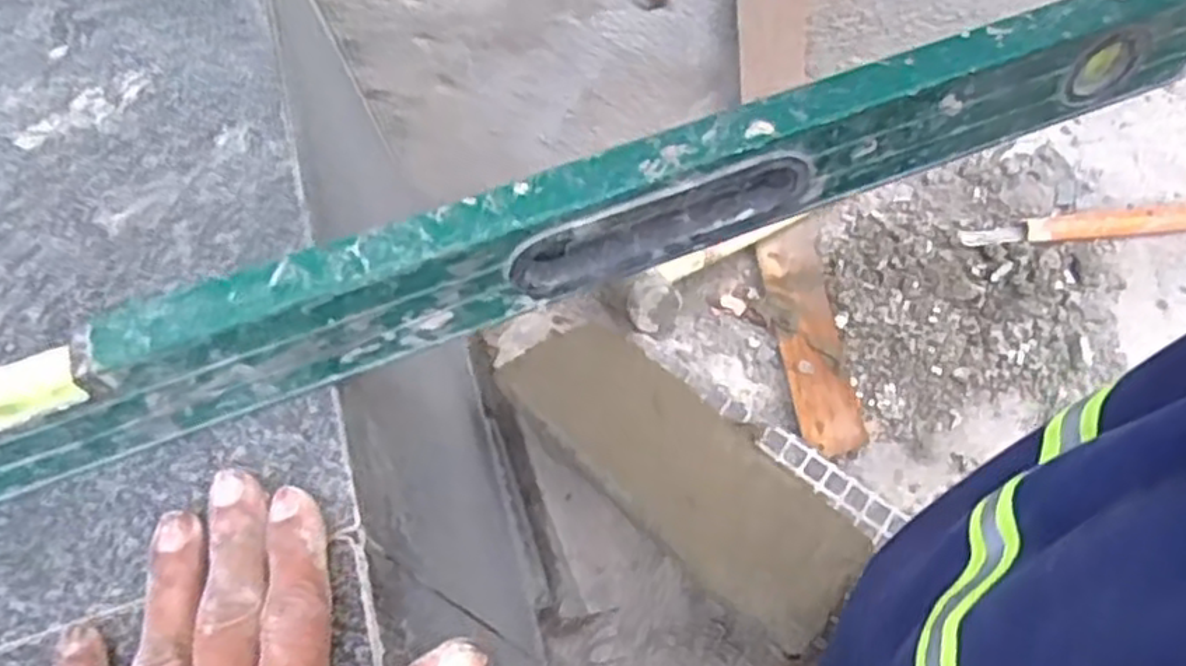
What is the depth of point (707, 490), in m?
0.694
